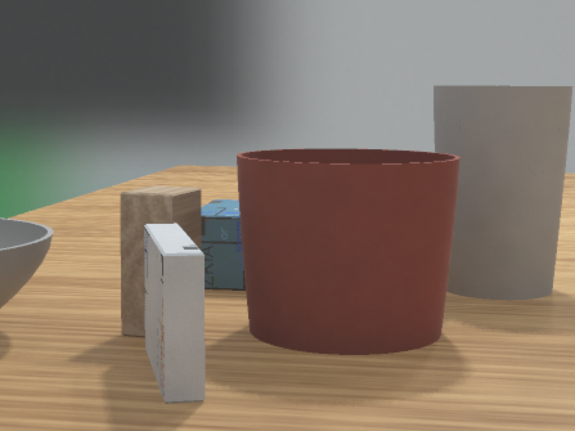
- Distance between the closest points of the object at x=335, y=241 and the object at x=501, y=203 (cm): 1.4
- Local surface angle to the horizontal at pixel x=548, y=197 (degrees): 86
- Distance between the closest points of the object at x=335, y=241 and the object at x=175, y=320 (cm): 2.9
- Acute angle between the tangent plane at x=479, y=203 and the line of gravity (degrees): 4
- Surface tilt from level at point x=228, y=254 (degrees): 90
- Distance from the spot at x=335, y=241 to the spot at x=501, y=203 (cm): 13.5
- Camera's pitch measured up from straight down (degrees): 83
